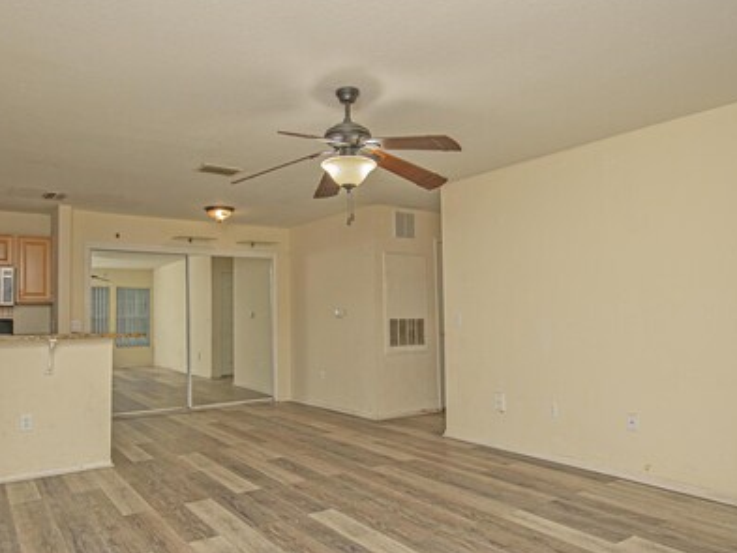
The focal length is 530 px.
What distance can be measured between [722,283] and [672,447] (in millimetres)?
1126

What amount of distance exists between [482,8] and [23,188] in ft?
14.9

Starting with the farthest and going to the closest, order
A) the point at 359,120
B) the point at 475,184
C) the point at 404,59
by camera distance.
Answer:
the point at 475,184 → the point at 359,120 → the point at 404,59

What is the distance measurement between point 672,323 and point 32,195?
5.73 metres

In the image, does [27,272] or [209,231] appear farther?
[209,231]

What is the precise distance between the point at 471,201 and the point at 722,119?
1993 millimetres

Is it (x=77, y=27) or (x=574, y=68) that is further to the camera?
(x=574, y=68)

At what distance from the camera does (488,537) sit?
286 centimetres

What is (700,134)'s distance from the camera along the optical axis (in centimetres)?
373

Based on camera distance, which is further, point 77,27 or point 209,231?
point 209,231

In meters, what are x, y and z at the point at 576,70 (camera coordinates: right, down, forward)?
(1.06, -1.07, 2.96)

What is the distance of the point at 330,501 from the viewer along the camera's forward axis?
10.9ft

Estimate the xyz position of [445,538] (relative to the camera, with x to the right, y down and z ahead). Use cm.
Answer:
(39, 140, 282)

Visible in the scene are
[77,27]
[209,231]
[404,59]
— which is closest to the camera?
[77,27]

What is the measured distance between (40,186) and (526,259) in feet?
14.8

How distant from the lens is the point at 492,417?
4889mm

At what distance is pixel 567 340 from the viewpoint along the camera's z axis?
4390 mm

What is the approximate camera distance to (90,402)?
4.02 metres

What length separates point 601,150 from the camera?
422cm

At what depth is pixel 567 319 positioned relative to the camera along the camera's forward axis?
439 cm

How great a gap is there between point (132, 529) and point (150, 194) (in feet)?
11.2

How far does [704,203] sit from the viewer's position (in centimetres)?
370

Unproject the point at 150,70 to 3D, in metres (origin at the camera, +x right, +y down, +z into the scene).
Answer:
(-1.13, -1.06, 2.68)
